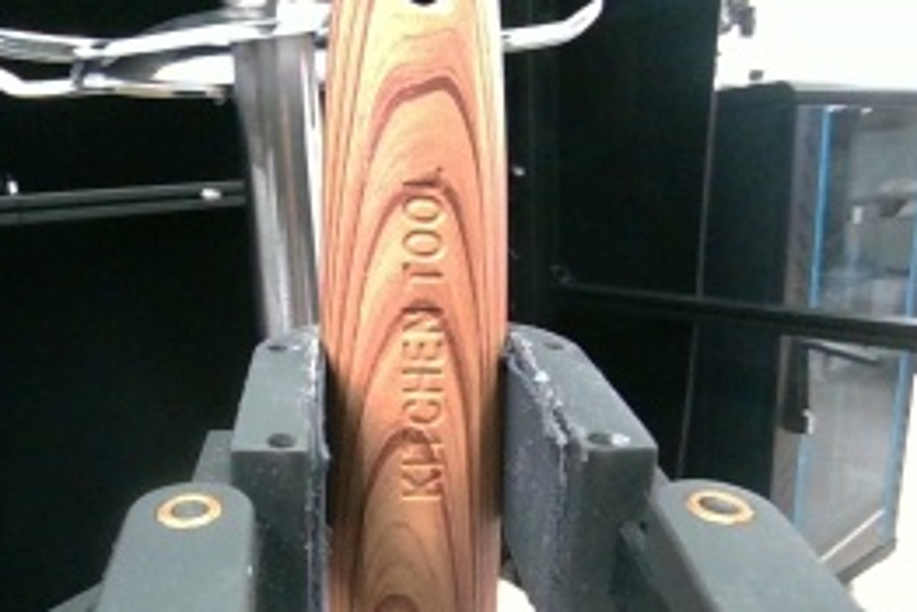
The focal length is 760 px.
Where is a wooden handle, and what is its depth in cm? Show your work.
Location: (414, 145)
Endpoints: (327, 353), (498, 353)
Size in the image = 498 - 327 = 171 px
Real size ≈ 2.3 cm
Distance = focal length × real size / size in the image = 760 × 2.3 / 171 = 10.2 cm
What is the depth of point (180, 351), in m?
1.162
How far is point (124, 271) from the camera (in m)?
1.091
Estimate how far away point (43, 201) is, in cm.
96.4
